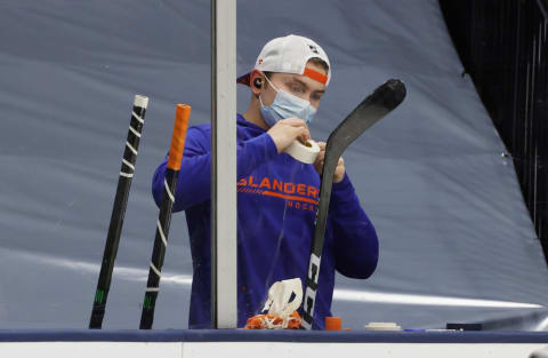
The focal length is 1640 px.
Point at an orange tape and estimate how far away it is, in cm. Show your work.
Pixel: (178, 136)
Endpoints: (172, 169), (184, 104)
Apparent size = sqrt((184 - 172)**2 + (169 - 104)**2) = 66 px
Physical size ~ 15.8 cm
Distance from the camera = focal length * physical size / apparent size = 1640 * 15.8 / 66 = 392.6 cm
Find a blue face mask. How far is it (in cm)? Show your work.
Pixel: (287, 108)
Endpoints: (260, 105), (315, 110)
Apparent size = sqrt((315 - 260)**2 + (110 - 105)**2) = 55 px
Physical size ~ 13.8 cm
Distance from the camera = focal length * physical size / apparent size = 1640 * 13.8 / 55 = 411.5 cm
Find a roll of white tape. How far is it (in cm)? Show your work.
Pixel: (304, 151)
Endpoints: (284, 150), (319, 152)
Apparent size = sqrt((319 - 284)**2 + (152 - 150)**2) = 35 px
Physical size ~ 8.4 cm
Distance from the camera = focal length * physical size / apparent size = 1640 * 8.4 / 35 = 393.6 cm
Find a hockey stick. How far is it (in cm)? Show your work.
Pixel: (330, 162)
Endpoints: (303, 325), (389, 80)
Apparent size = sqrt((389 - 303)**2 + (325 - 80)**2) = 260 px
Physical size ~ 65.0 cm
Distance from the camera = focal length * physical size / apparent size = 1640 * 65.0 / 260 = 410.0 cm
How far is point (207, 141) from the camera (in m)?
3.888
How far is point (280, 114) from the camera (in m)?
4.126
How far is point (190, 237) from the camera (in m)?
3.964
